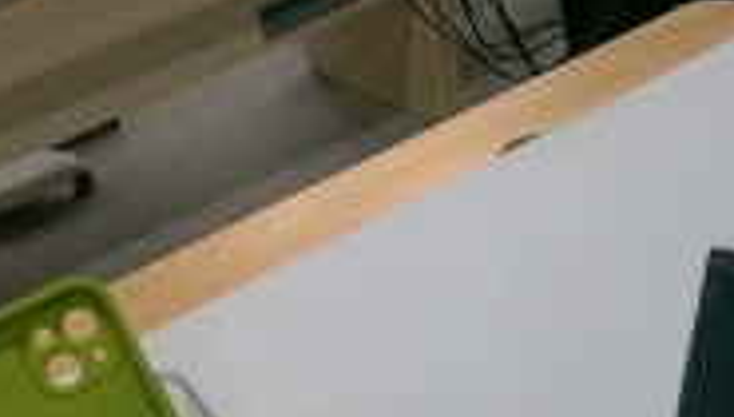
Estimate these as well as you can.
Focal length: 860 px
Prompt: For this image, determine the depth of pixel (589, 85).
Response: Pixel (589, 85) sits about 0.655 metres away.

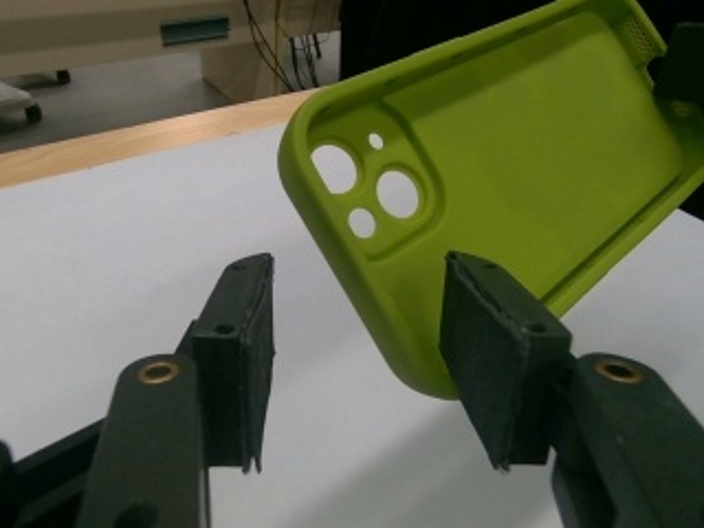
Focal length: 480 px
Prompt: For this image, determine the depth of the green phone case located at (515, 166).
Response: The green phone case located at (515, 166) sits about 0.143 metres away.

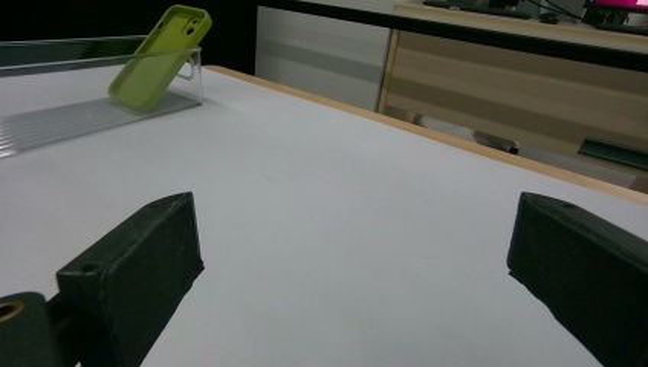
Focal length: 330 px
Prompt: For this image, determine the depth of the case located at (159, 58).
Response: The case located at (159, 58) sits about 0.380 metres away.

